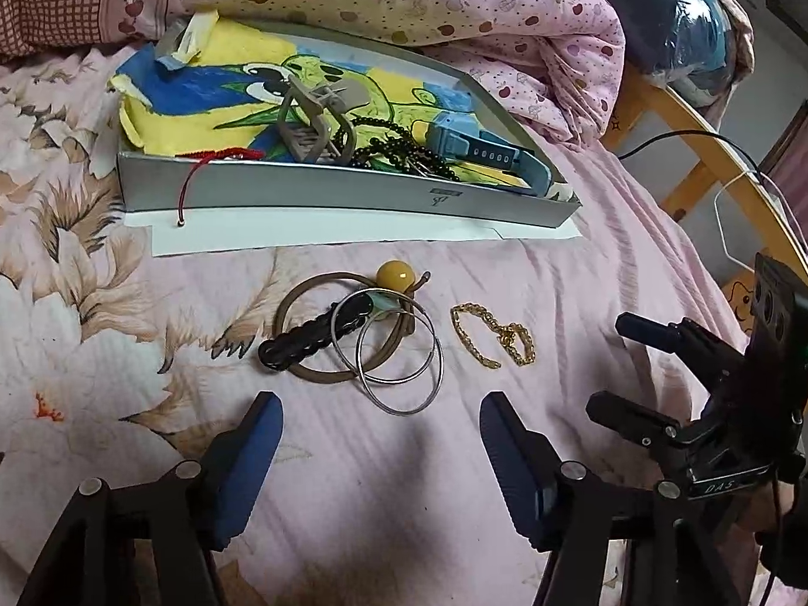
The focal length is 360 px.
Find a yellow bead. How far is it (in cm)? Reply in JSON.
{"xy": [397, 275], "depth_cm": 16.4}
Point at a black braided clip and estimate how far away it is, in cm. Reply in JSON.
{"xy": [306, 341], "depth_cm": 14.0}
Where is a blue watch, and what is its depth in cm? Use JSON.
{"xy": [488, 151], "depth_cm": 23.8}
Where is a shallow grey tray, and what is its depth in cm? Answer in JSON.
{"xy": [318, 192], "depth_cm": 18.3}
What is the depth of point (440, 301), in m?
0.190
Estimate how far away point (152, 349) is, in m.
0.117
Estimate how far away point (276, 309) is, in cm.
14.9
